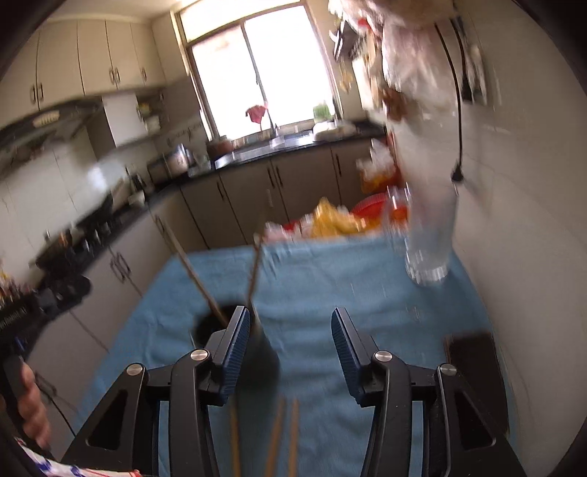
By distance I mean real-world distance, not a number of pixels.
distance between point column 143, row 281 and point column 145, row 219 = 38 centimeters
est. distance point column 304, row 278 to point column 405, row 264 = 19 centimeters
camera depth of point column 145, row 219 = 116 centimeters
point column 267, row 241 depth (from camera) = 89 centimeters
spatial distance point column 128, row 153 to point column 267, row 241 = 170 centimeters
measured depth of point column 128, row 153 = 149 centimeters
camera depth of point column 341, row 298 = 35 centimeters
